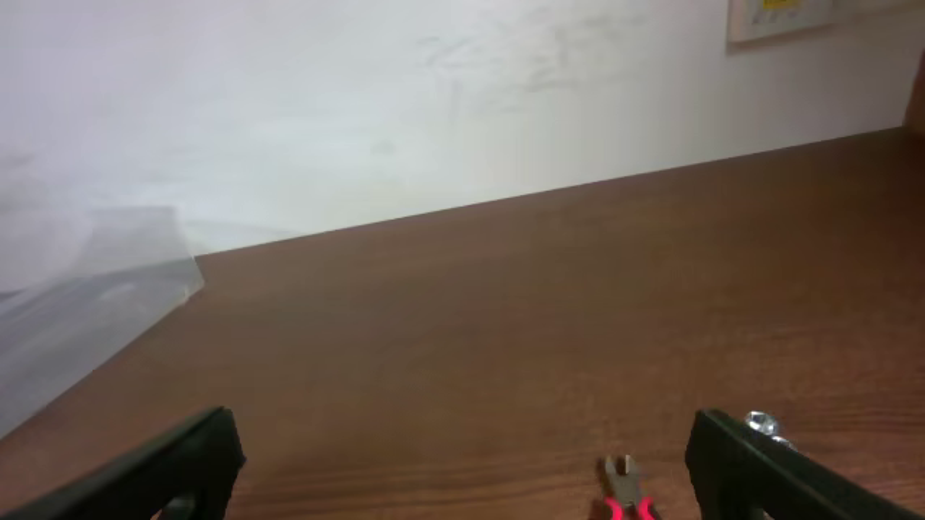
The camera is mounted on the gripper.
How far must the end effector move forward until its tips are level with the pliers near (625, 499), in inches? Leave out the unit.
Answer:
3.9
The pliers near (625, 499) right of the gripper?
Answer:
Yes
How far above or below the gripper's pointing line does the pliers near (625, 499) sit in the in-hand camera, in inches? Leave out the unit. Count down as positive.
Answer:
5.7
